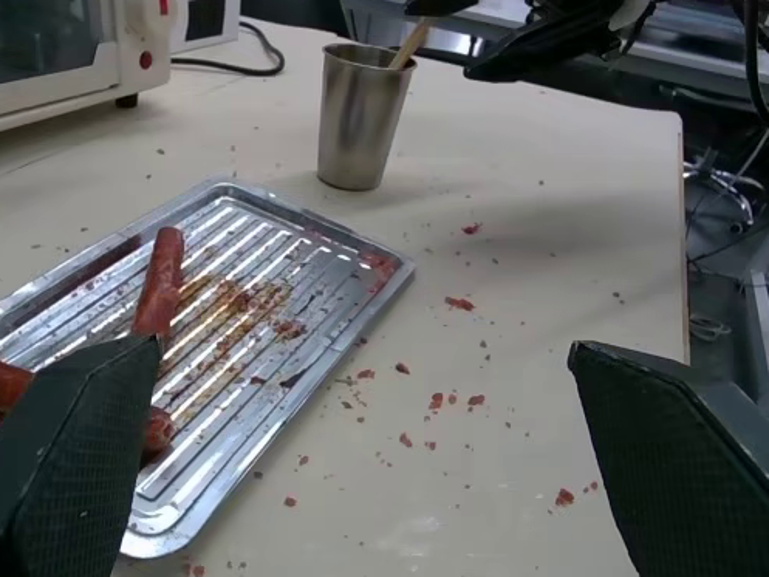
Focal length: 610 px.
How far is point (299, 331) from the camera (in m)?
0.29
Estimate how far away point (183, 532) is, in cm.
19.4
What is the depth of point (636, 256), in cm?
40.0
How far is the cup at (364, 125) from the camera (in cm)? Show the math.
Actual size ≈ 9.5 cm
Edges: (361, 188), (370, 46)
Size in the image = √((370 - 361)² + (188 - 46)²) = 142 px
Distance = focal length × actual size / size in the image = 610 × 9.5 / 142 = 40.8 cm
